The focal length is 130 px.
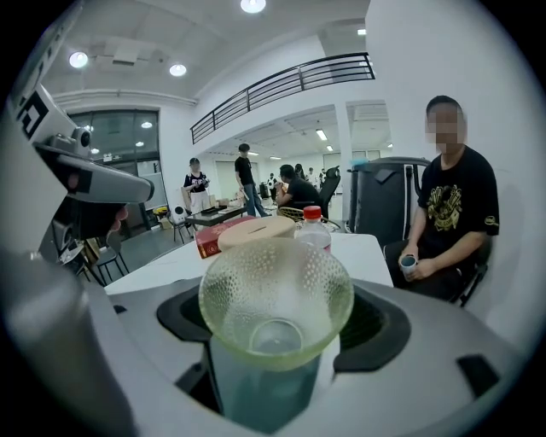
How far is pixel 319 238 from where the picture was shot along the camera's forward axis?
197 millimetres

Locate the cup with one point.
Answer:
[275,299]

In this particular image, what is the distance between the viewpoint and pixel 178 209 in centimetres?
223.5

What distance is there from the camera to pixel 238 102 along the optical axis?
2986 millimetres

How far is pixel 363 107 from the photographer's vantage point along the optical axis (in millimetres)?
1949

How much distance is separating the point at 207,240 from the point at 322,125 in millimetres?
4401

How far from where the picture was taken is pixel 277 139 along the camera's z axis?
439.4 cm

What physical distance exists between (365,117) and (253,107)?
9.630 feet

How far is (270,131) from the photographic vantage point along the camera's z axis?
360.0cm

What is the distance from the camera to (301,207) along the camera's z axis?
155.4 centimetres

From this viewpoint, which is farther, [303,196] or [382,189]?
[303,196]

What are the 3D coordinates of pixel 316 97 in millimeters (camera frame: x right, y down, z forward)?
(775, -2393, 2039)

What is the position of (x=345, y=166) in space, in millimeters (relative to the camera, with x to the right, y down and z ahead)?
(1309, -915, 2237)

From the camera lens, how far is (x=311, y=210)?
19.9cm

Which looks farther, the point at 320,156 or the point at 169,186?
the point at 320,156

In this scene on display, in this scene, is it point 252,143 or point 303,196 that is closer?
point 303,196

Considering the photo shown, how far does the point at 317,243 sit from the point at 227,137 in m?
4.265

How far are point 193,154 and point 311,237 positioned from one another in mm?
6092
